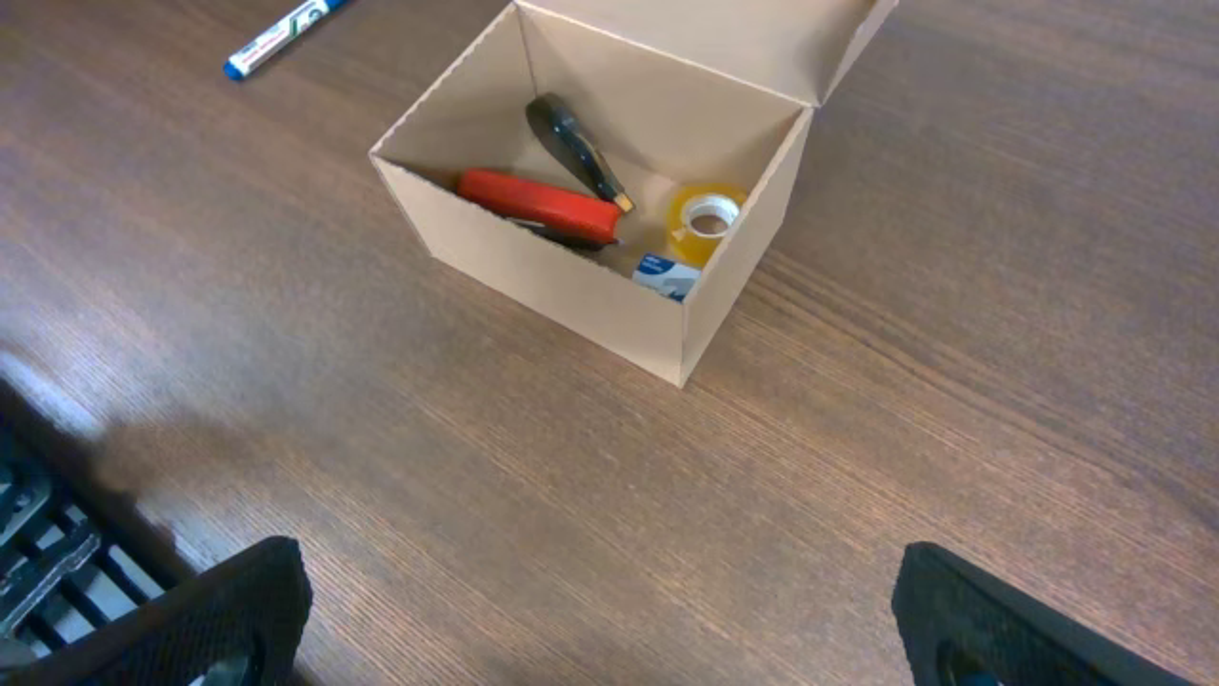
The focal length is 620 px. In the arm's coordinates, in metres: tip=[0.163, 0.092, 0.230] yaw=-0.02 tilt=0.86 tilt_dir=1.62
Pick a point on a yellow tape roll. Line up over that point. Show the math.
Yellow tape roll: pixel (709, 202)
Going straight down, the gripper lands at: (643, 609)
Error right in the image ≈ 0.047 m
Error up in the image ≈ 0.239 m
Image right, in the arm's axes = (cos(yaw), sin(yaw)) = (cos(-0.02), sin(-0.02)) = (1.000, -0.020)
Image up, in the arm's axes = (-sin(yaw), cos(yaw)) = (0.020, 1.000)
Move = error right × image right + error up × image up = 0.047 × (1.000, -0.020) + 0.239 × (0.020, 1.000) = (0.052, 0.238) m
Target = tip + move = (0.163, 0.092) + (0.052, 0.238) = (0.215, 0.330) m
Distance to move = √(0.052² + 0.238²) = 0.244 m
Lined up already (within 0.02 m)? 0.244 ≥ 0.02, so no
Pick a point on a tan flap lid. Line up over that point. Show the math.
Tan flap lid: pixel (785, 44)
Going straight down, the gripper lands at: (643, 609)
Error right in the image ≈ 0.086 m
Error up in the image ≈ 0.285 m
Image right, in the arm's axes = (cos(yaw), sin(yaw)) = (cos(-0.02), sin(-0.02)) = (1.000, -0.020)
Image up, in the arm's axes = (-sin(yaw), cos(yaw)) = (0.020, 1.000)
Move = error right × image right + error up × image up = 0.086 × (1.000, -0.020) + 0.285 × (0.020, 1.000) = (0.092, 0.283) m
Target = tip + move = (0.163, 0.092) + (0.092, 0.283) = (0.255, 0.375) m
Distance to move = √(0.092² + 0.283²) = 0.298 m
Lined up already (within 0.02 m)? 0.298 ≥ 0.02, so no
